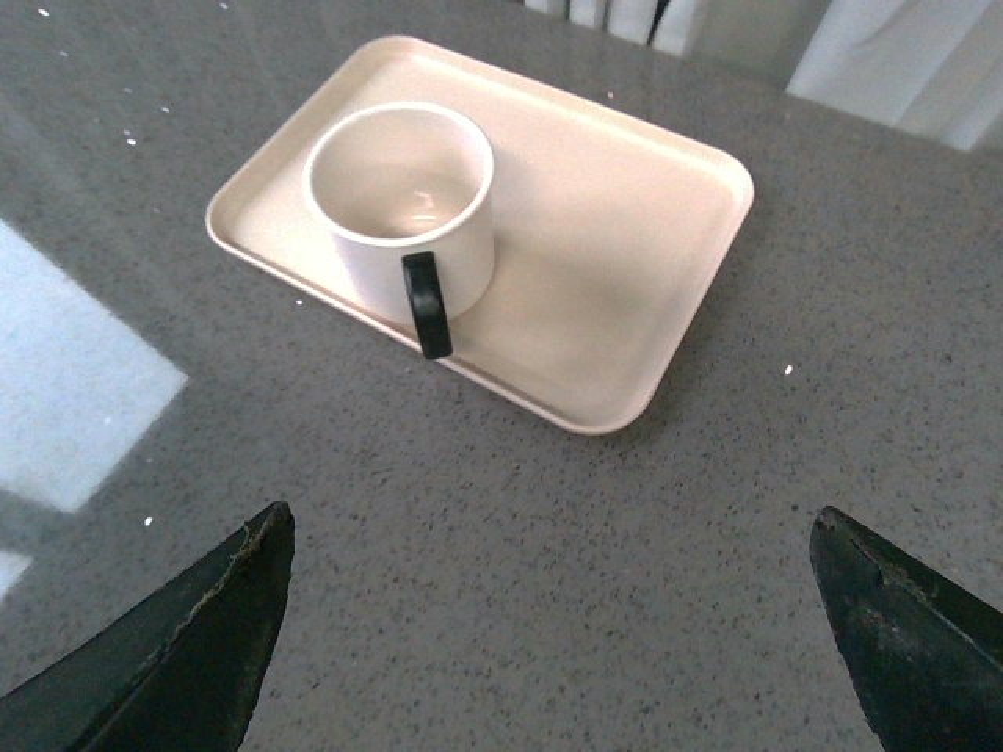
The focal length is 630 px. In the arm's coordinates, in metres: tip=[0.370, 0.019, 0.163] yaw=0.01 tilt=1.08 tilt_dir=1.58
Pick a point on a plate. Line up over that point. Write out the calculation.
Plate: at (627, 235)
Spot straight below the gripper: (511, 682)
Error right in the picture ≈ 0.072 m
Error up in the picture ≈ 0.254 m
Picture right, in the arm's axes = (cos(yaw), sin(yaw)) = (cos(0.01), sin(0.01)) = (1.000, 0.010)
Picture up, in the arm's axes = (-sin(yaw), cos(yaw)) = (-0.010, 1.000)
Move = error right × picture right + error up × picture up = 0.072 × (1.000, 0.010) + 0.254 × (-0.010, 1.000) = (0.069, 0.255) m
Target = tip + move = (0.370, 0.019) + (0.069, 0.255) = (0.439, 0.274) m
Distance to move = √(0.069² + 0.255²) = 0.264 m
Lined up already (within 0.02 m)? 0.264 ≥ 0.02, so no
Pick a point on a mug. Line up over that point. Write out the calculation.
Mug: at (400, 196)
Spot straight below the gripper: (511, 682)
Error right in the picture ≈ -0.070 m
Error up in the picture ≈ 0.262 m
Picture right, in the arm's axes = (cos(yaw), sin(yaw)) = (cos(0.01), sin(0.01)) = (1.000, 0.010)
Picture up, in the arm's axes = (-sin(yaw), cos(yaw)) = (-0.010, 1.000)
Move = error right × picture right + error up × picture up = -0.070 × (1.000, 0.010) + 0.262 × (-0.010, 1.000) = (-0.073, 0.261) m
Target = tip + move = (0.370, 0.019) + (-0.073, 0.261) = (0.297, 0.280) m
Distance to move = √((-0.073)² + 0.261²) = 0.271 m
Lined up already (within 0.02 m)? 0.271 ≥ 0.02, so no
